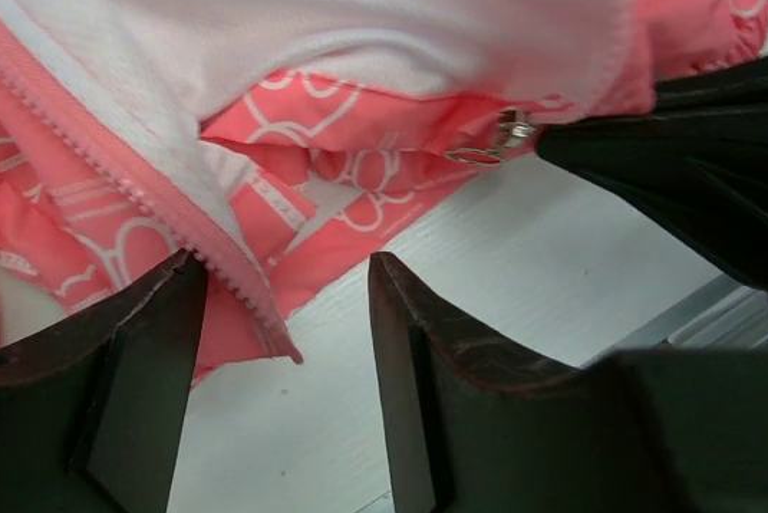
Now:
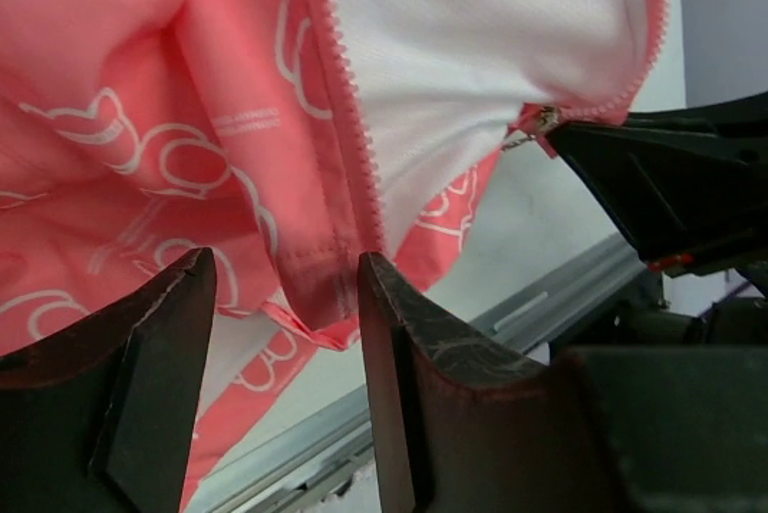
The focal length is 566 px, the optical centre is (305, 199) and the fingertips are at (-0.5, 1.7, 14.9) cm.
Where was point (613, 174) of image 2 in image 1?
[670, 182]
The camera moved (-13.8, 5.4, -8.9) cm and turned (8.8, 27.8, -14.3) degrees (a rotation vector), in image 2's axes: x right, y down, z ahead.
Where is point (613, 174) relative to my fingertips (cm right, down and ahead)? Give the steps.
Same point in image 1: (670, 182)
Lens distortion: small
Without the rotation = (670, 182) rotated by (-8.8, -27.8, 14.3) degrees = (343, 313)
Parallax in x = 343 - 613 = -270 px
Pixels from centre = 343 - 305 = 38 px
Depth = (focal length * move right - pixels from centre * move ahead) / parallax = (566 * (-13.8) - 38 * (-8.9)) / (-270) = (-7810.8 - (-338.2)) / (-270) = -7472.6 / (-270) = 27.7 cm
Right of the camera: about 15.3 cm
Down from the camera: about -1.2 cm
Offset = (right, down, depth) - fingertips = (15.3, -1.2, 27.7) - (-0.5, 1.7, 14.9) = (15.8, -2.9, 12.8) cm
Between the fingers? no
